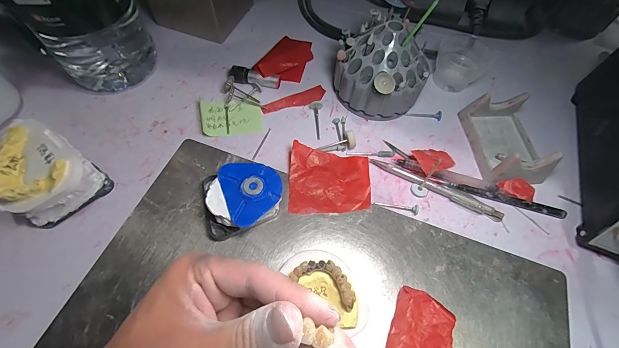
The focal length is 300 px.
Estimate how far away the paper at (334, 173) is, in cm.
30.9
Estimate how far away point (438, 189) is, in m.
0.309
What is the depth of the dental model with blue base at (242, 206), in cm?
28.5
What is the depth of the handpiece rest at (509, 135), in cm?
33.1
